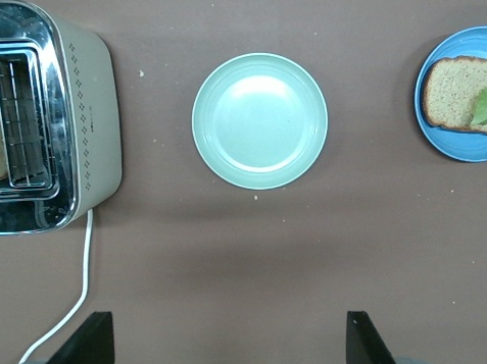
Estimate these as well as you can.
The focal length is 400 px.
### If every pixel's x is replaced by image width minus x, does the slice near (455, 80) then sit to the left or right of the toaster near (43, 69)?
left

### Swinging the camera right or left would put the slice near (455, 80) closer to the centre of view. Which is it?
right

